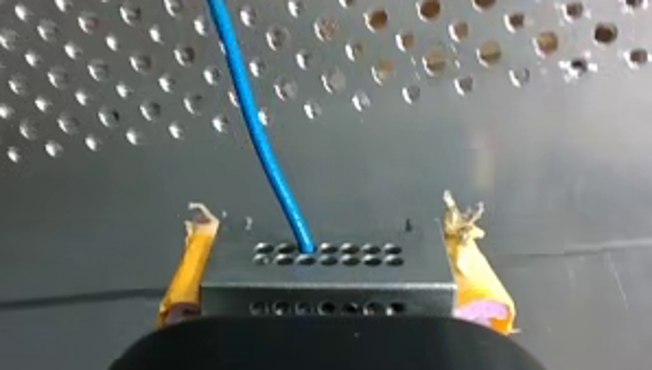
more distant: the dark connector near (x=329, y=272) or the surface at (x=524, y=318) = The surface at (x=524, y=318)
